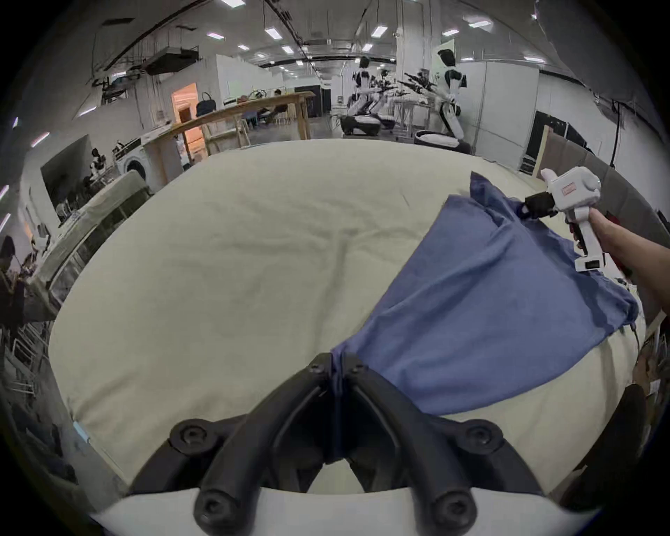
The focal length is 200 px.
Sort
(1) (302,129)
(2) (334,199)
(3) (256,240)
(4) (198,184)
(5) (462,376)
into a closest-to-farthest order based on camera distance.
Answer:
(5) (462,376) → (3) (256,240) → (2) (334,199) → (4) (198,184) → (1) (302,129)

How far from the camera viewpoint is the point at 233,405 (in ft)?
0.411

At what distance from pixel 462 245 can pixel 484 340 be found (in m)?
0.141

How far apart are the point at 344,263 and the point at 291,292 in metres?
0.071

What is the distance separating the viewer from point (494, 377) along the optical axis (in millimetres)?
124

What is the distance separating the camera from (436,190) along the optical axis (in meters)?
0.393

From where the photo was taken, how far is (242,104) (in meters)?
1.090

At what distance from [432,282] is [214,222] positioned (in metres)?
0.367

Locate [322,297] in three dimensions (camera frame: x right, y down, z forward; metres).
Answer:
(-0.013, 0.029, 0.203)

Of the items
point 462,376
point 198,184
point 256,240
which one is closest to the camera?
point 462,376

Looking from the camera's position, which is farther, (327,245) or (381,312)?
(327,245)

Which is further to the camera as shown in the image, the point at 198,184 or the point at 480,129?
the point at 480,129

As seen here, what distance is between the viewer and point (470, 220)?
0.289 metres

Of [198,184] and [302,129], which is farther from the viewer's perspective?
[302,129]

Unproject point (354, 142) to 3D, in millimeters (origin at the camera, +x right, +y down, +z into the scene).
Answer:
(83, -549, 748)

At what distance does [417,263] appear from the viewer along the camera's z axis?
223 mm

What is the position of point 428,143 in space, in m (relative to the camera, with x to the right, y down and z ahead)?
(1.083, -1.459, 1.847)

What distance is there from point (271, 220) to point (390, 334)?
10.02 inches

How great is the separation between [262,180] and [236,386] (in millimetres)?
462

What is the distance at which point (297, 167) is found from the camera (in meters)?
0.506

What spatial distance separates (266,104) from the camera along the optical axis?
114.2 centimetres

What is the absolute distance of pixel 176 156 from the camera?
1.647 metres

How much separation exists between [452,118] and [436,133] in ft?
0.984
